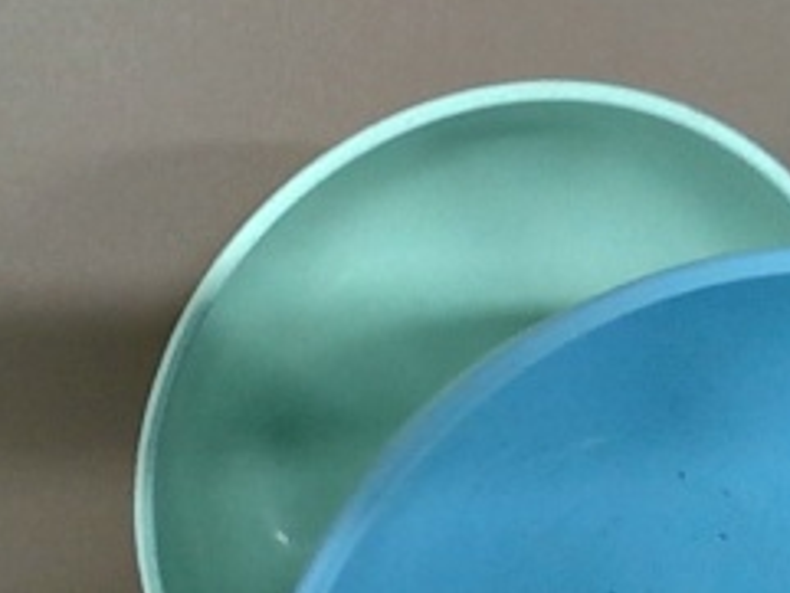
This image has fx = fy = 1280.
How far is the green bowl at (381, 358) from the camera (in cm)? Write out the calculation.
Real size ≈ 12.3 cm
Edges: (135, 537), (696, 111)
Apparent size = sqrt((696 - 135)^2 + (537 - 111)^2) = 704 px
Distance from the camera = focal length * real size / apparent size = 1280 * 12.3 / 704 = 22.4 cm
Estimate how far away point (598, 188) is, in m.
0.235
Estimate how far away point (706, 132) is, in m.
0.221
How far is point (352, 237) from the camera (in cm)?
23.8
